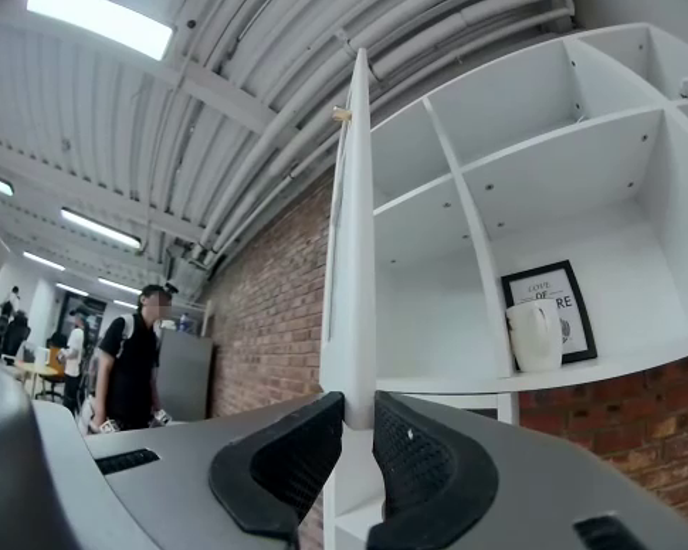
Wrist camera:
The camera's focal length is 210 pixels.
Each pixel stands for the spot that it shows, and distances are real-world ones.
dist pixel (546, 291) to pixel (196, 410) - 249 cm
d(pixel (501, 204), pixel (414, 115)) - 34 cm
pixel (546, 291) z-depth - 32 cm
